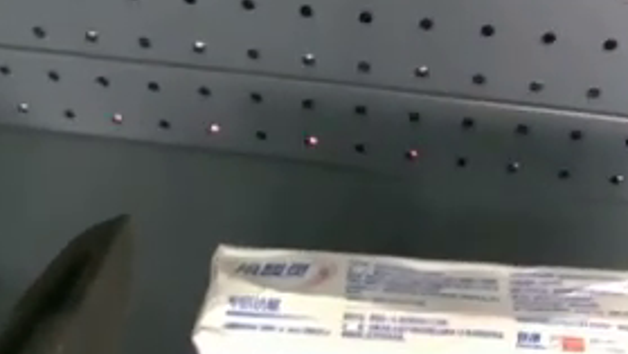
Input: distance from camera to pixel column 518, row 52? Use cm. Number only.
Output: 28.0
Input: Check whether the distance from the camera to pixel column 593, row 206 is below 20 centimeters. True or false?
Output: False
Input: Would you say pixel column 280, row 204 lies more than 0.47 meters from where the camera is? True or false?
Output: False
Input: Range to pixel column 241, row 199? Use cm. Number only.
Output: 33.7
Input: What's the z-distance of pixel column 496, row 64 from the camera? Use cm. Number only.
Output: 28.6
